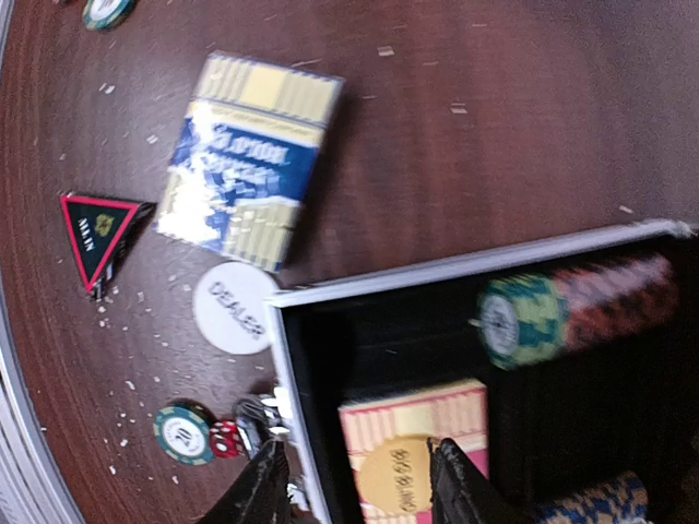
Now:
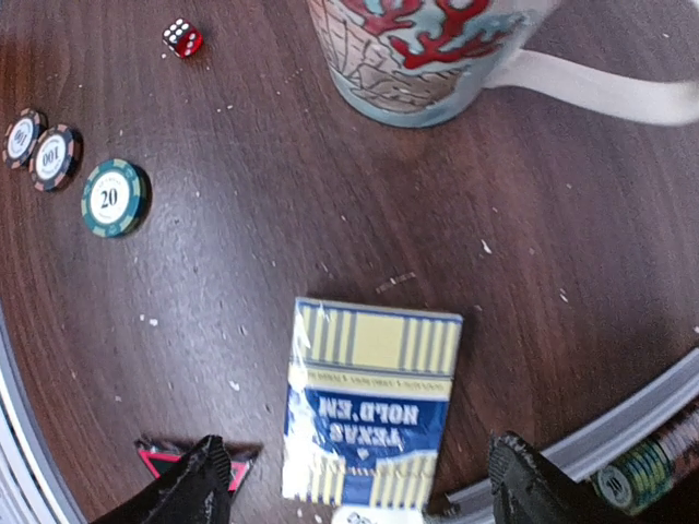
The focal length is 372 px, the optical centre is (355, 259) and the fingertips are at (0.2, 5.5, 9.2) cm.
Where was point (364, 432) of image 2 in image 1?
[234, 165]
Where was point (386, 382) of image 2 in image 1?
[263, 121]
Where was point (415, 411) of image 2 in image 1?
[284, 152]
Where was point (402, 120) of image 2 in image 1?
out of view
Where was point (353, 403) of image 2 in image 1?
[233, 136]
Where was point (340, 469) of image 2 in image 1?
[203, 200]
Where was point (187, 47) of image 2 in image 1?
out of view
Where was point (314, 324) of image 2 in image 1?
[218, 69]
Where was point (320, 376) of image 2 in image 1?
[211, 110]
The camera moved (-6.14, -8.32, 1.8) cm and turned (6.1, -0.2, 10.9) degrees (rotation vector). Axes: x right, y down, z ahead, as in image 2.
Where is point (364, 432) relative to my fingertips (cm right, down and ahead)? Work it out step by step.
Match in image 1: (234, 165)
Lens distortion: too large to triangulate
Depth ≈ 13.7 cm
Right of the camera ≈ 0.4 cm
Down from the camera ≈ 6.9 cm
From the fingertips = (right, down, depth) - fingertips = (0.4, 6.9, 13.7) - (0.2, 5.5, 9.2) = (0.2, 1.4, 4.5) cm
Is that point where the fingertips would close? no
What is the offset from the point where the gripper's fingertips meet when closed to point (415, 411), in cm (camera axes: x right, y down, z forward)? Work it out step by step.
Match in image 1: (284, 152)
Lens distortion: too large to triangulate
Depth ≈ 13.8 cm
Right of the camera ≈ 2.4 cm
Down from the camera ≈ 6.0 cm
From the fingertips = (right, down, depth) - fingertips = (2.4, 6.0, 13.8) - (0.2, 5.5, 9.2) = (2.2, 0.5, 4.6) cm
Is that point where the fingertips would close? no
